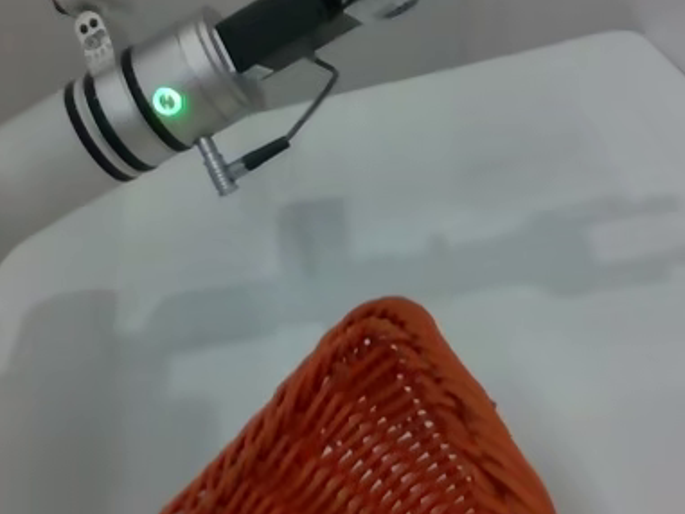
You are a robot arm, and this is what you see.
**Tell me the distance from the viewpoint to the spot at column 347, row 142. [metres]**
0.826

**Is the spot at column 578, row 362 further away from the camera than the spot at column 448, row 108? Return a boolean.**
False

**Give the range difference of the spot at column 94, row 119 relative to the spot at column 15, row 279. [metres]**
-0.219

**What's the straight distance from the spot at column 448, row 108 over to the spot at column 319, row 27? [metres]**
0.331

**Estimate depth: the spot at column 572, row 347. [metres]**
0.586

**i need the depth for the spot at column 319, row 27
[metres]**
0.524

